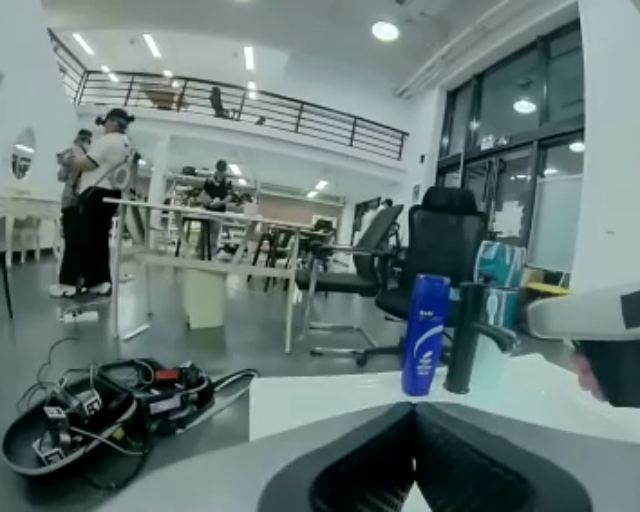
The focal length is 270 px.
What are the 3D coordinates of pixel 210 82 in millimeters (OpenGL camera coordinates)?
(-2370, 3433, -5212)

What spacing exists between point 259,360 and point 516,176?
4.001 meters

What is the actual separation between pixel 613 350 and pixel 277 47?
695.0 cm

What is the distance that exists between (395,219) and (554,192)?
2724 mm

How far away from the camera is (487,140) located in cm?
374.7

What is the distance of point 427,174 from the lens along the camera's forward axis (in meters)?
5.238

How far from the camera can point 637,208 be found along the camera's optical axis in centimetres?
135.8

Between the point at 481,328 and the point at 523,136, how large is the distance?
13.597 ft

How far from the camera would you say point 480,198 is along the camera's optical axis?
396.6 cm

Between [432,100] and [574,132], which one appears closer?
[574,132]

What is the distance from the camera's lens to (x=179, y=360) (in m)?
1.307

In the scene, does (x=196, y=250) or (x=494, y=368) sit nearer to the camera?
(x=494, y=368)

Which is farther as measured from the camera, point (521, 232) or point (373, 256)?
point (521, 232)

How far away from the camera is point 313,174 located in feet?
20.588

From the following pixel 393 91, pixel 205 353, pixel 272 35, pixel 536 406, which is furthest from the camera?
pixel 393 91

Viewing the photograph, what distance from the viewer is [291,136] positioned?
17.594 feet

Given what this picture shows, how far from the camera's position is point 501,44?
319.1 centimetres

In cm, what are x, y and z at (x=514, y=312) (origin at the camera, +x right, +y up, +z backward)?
(180.6, -53.6, -210.1)

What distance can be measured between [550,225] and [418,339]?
3551 mm

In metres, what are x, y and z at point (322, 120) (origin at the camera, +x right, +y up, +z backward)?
(-0.054, 2.921, -5.745)

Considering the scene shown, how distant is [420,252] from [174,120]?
5.257 metres

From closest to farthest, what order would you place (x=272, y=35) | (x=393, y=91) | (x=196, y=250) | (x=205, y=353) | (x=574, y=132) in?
(x=205, y=353), (x=574, y=132), (x=196, y=250), (x=272, y=35), (x=393, y=91)

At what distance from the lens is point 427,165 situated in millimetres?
5215
